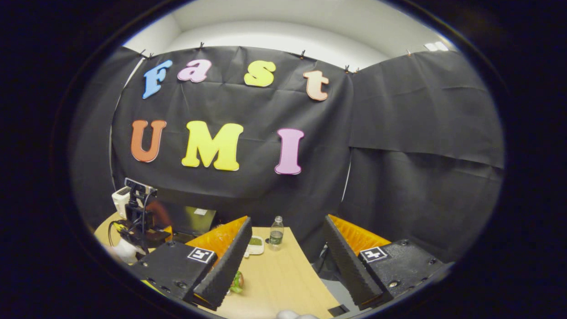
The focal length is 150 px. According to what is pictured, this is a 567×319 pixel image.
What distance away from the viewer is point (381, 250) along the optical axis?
0.063 m

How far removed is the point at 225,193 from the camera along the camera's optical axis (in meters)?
0.786

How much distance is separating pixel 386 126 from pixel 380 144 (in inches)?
4.82

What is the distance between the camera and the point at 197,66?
2.258 feet

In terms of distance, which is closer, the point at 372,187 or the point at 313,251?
the point at 372,187

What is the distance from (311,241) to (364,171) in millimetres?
680

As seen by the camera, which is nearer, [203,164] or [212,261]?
[212,261]

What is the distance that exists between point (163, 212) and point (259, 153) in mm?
608

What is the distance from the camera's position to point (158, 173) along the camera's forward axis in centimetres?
66.7

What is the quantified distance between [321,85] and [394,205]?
947 millimetres

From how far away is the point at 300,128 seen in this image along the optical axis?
85.5cm

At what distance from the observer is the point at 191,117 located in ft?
2.359

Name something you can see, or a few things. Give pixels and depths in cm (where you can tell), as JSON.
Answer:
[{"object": "table", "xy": [276, 281]}, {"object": "sandwich food", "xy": [237, 282]}, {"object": "oven", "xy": [189, 219], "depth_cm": 43.1}, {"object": "bottle", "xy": [275, 233], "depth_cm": 54.6}, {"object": "small white tray", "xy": [255, 244], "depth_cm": 57.0}]

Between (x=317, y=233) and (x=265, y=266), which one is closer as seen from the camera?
(x=265, y=266)

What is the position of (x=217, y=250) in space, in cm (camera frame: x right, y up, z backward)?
(-4.7, -7.4, -7.8)

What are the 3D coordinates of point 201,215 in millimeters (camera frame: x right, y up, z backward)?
(-324, -252, -483)

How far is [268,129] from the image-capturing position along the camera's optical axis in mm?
828

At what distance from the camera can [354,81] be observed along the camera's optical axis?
895mm
